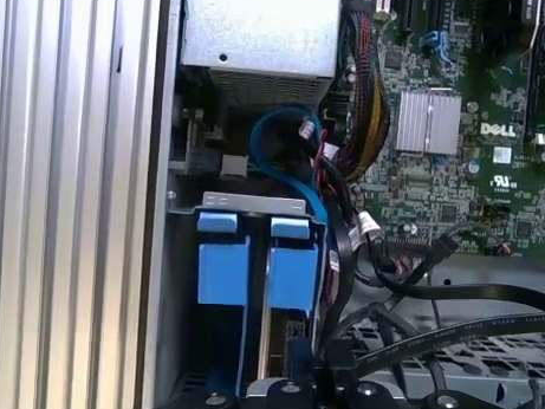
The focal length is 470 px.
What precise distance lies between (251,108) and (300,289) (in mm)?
111

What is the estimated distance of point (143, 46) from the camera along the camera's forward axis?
354mm

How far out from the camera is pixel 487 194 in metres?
0.338

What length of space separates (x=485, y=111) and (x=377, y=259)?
0.433 feet

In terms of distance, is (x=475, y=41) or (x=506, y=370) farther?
(x=475, y=41)

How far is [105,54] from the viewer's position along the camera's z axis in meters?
0.353

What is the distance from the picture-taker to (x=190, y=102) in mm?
214

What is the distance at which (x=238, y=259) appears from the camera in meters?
0.200

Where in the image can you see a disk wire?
(333,364)

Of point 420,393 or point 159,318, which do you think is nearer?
point 159,318

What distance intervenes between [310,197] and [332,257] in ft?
0.108

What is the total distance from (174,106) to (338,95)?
0.165m

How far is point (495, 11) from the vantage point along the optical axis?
29.3 cm

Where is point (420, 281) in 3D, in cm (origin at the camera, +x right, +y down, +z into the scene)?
(11.0, 5.7, 34.3)

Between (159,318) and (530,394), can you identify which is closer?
(159,318)

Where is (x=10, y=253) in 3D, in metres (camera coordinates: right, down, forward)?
(-0.197, 0.037, 0.352)

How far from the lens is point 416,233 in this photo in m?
0.337

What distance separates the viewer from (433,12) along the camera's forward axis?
0.325 meters
